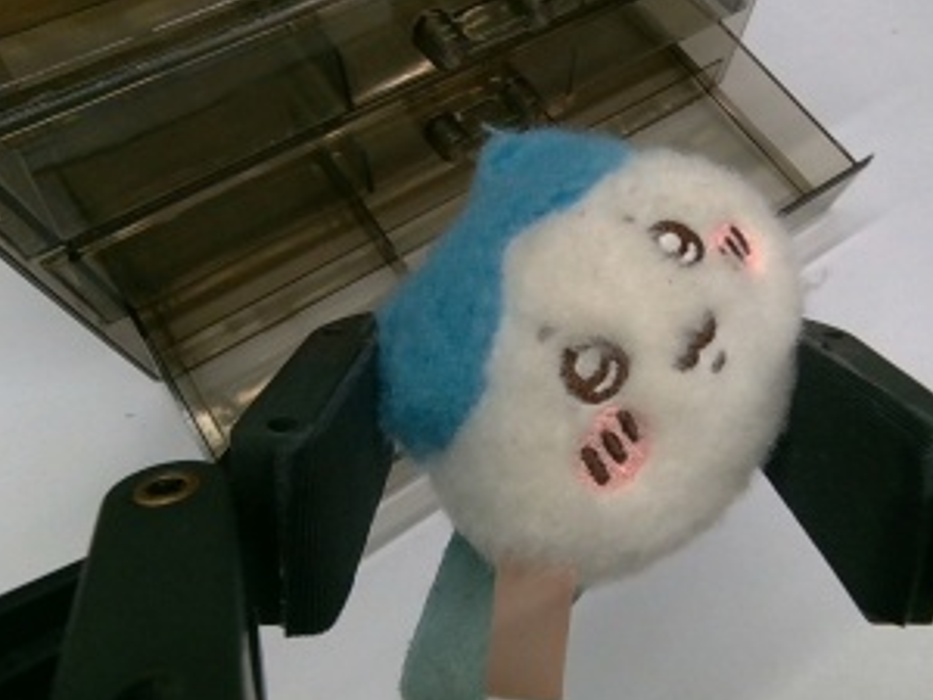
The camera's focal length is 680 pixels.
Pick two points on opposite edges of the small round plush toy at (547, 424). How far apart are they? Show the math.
Real span ≈ 4.5 cm
Edge pixels: (393, 432), (782, 413)
Span in the image = sqrt((782 - 393)^2 + (432 - 413)^2) = 389 px
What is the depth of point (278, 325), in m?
0.215
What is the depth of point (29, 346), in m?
0.210
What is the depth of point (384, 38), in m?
0.154
